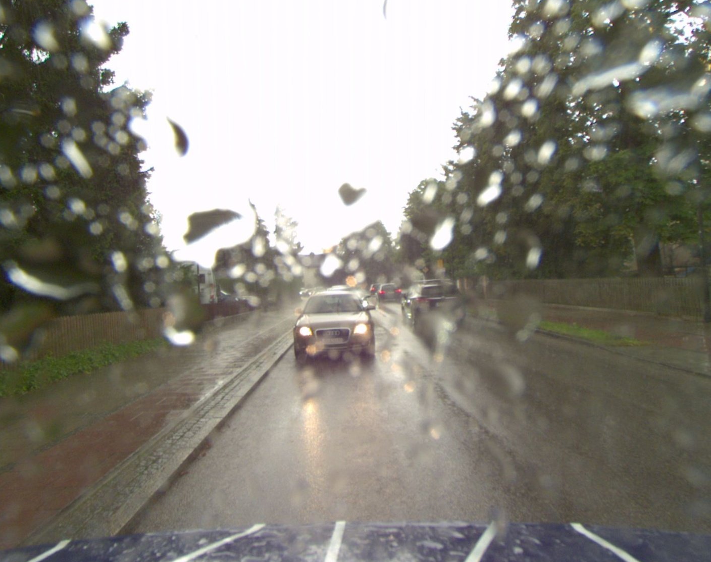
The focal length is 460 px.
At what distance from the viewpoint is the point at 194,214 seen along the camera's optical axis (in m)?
15.7

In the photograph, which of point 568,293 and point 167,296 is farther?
point 568,293

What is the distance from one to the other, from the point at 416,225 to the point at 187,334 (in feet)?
106

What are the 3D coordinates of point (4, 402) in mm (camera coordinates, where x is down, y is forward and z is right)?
(1732, 6353, -5015)

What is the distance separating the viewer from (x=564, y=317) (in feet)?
50.8

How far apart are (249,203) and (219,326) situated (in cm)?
2331

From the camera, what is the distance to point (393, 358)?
10064 millimetres

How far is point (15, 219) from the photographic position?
867 centimetres

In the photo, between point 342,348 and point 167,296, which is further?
point 167,296

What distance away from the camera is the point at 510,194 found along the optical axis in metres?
20.9

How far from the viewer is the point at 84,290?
1242 cm

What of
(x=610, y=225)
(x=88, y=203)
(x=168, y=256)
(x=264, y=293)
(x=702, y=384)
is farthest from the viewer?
(x=264, y=293)

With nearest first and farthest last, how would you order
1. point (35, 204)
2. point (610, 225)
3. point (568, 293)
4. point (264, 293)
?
1. point (35, 204)
2. point (610, 225)
3. point (568, 293)
4. point (264, 293)

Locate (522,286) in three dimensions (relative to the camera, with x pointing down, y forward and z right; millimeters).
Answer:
(256, 21911, 7831)

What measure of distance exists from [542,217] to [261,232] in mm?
25392

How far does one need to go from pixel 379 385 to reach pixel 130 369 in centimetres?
588

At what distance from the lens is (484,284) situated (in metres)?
27.9

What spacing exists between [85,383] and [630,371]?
9499mm

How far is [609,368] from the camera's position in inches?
316

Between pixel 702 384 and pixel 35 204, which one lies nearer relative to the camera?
pixel 702 384

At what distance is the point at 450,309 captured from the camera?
563 inches

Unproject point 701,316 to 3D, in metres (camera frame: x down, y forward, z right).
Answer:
(0.86, 11.41, 8.37)

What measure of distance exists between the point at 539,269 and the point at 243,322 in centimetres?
1404
